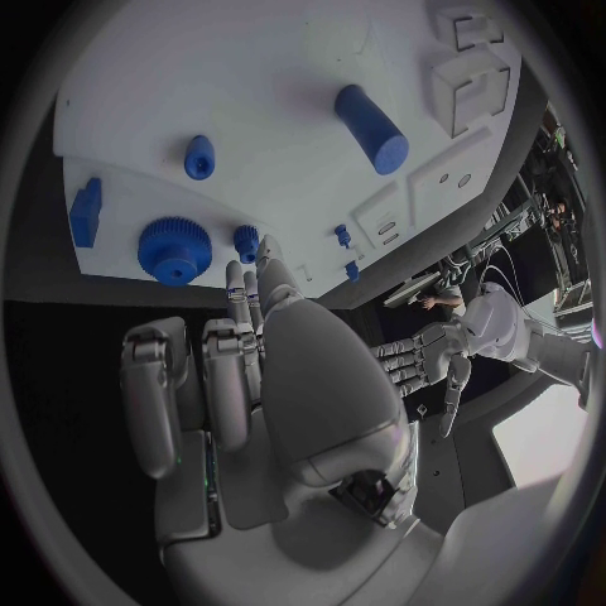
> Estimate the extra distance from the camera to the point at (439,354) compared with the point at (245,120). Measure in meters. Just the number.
0.154
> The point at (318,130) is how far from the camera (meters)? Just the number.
0.086
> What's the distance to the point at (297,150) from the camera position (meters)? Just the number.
0.096
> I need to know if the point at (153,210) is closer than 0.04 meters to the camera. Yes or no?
no
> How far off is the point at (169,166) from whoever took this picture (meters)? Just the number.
0.070
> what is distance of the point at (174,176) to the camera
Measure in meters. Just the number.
0.077
